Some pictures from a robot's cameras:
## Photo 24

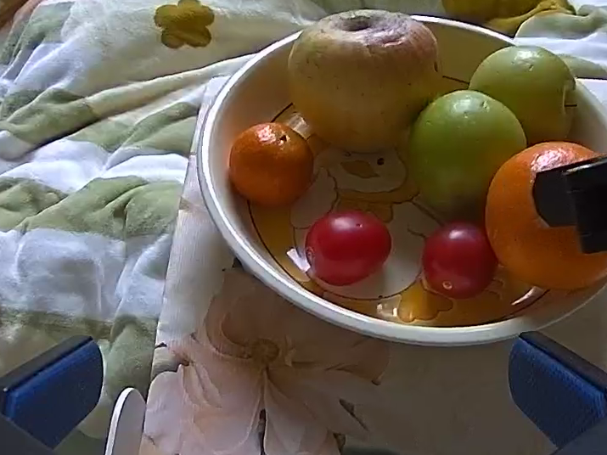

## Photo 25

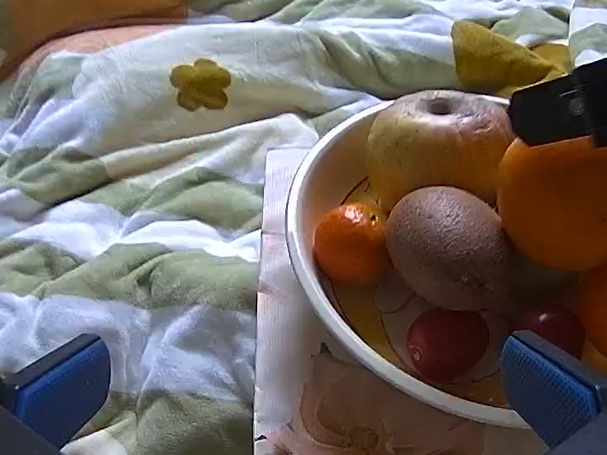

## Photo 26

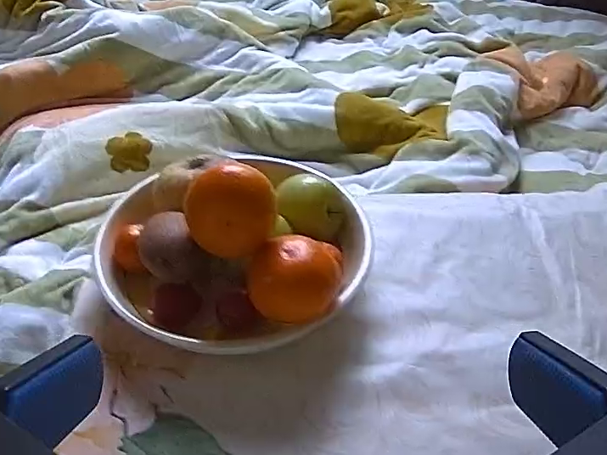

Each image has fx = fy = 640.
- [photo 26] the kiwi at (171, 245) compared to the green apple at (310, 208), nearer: The kiwi.
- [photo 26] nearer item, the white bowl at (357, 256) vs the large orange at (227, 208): The large orange.
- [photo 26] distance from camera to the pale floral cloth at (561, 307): 42.8 cm.
